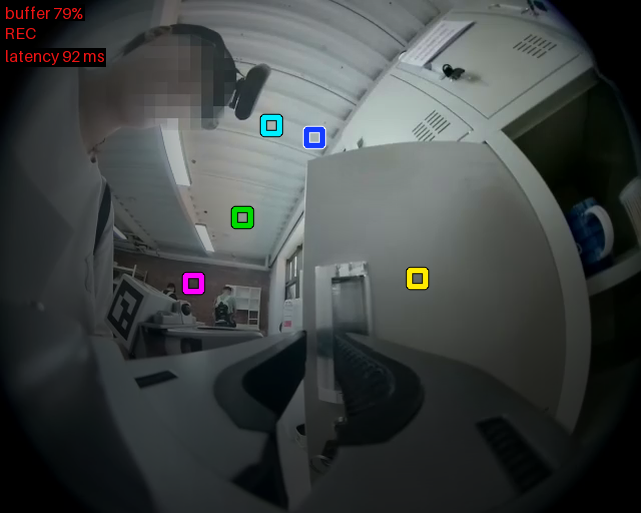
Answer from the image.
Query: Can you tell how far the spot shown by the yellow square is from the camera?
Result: 0.11 meters.
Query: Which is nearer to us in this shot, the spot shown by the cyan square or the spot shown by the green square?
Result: The spot shown by the cyan square.
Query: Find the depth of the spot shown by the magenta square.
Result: 3.53 meters.
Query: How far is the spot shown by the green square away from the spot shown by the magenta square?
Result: 2.79 meters.
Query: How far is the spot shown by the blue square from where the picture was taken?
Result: 1.40 meters.
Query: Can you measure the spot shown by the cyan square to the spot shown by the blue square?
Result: 0.48 meters.
